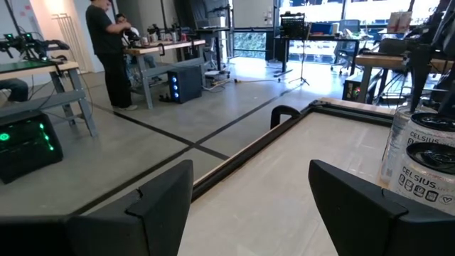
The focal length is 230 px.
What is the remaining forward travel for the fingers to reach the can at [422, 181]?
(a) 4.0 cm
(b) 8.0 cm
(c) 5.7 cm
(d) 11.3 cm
(b) 8.0 cm
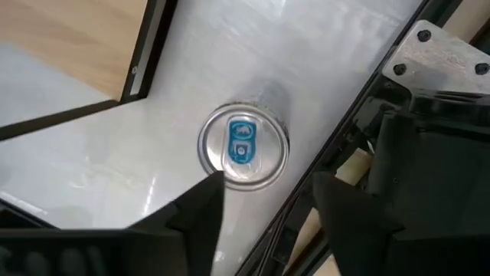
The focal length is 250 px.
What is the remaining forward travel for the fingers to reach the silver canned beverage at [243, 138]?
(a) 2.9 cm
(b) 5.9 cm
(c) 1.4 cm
(a) 2.9 cm
